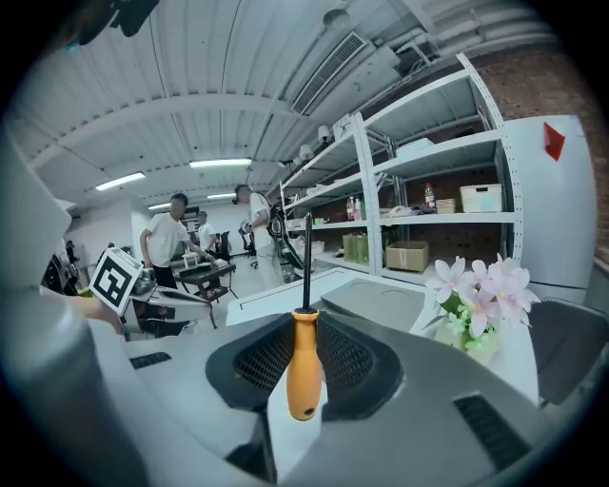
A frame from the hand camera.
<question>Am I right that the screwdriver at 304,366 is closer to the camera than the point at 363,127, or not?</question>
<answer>yes</answer>
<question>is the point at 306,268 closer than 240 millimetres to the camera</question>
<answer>yes</answer>
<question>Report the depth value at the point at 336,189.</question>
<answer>1559 millimetres</answer>
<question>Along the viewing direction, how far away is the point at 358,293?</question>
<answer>396 millimetres</answer>
